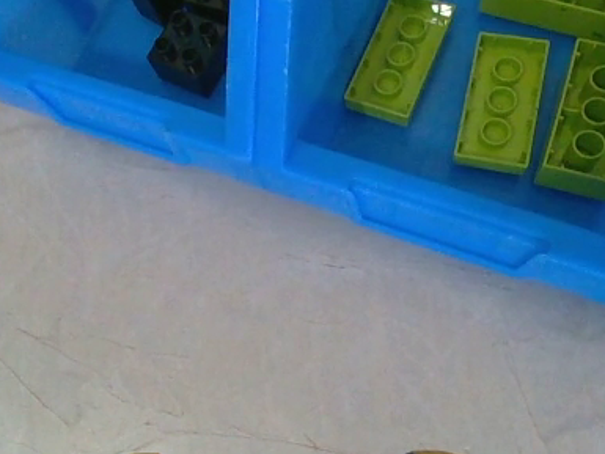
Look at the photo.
In camera coordinates, the blue tray at 439,214 has a depth of 9.1 inches.
The depth of point 263,344 is 10.9 inches.
From the viewpoint of this photo, point 51,286 is 11.7 inches away.
Between point 480,109 and the blue tray at 439,214, the distance is 3.2 inches.
The depth of point 206,302 is 11.3 inches.
The range from the camera to point 252,52 is 8.4 inches.
